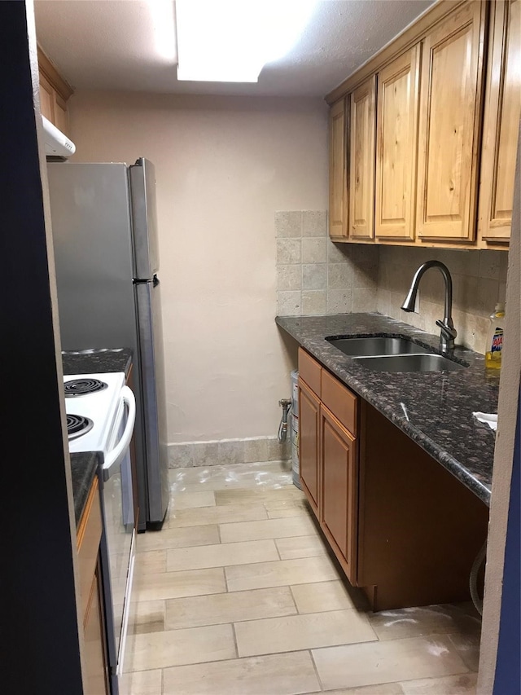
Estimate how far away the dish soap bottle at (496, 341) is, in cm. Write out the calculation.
Endpoints: (498, 304), (491, 369)
Actual size ~ 24.0 cm
Size in pixels = sqrt((498 - 491)**2 + (369 - 304)**2) = 65 px
Focal length ~ 560 px
Depth = focal length * actual size / size in pixels = 560 * 24.0 / 65 = 206.8 cm
